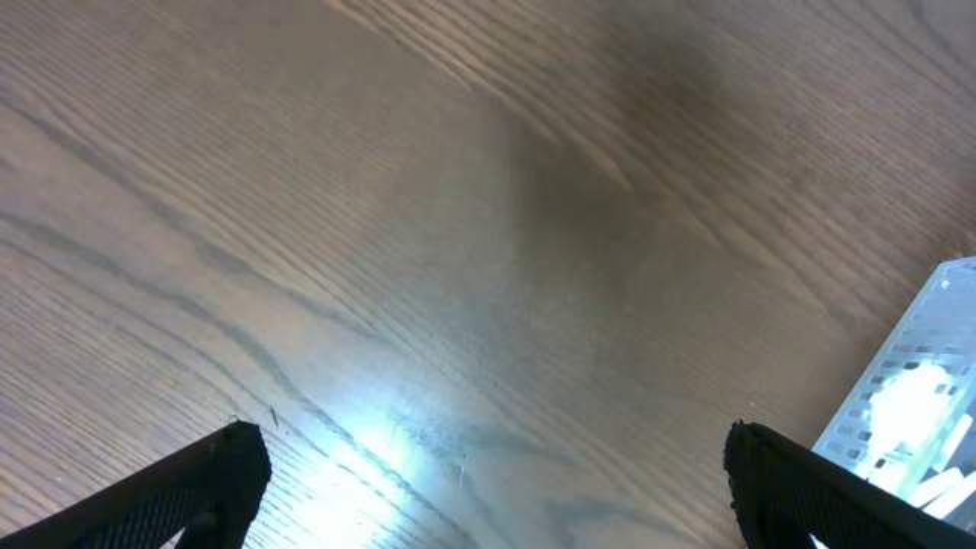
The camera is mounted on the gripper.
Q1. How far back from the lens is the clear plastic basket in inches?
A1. approximately 11.2 inches

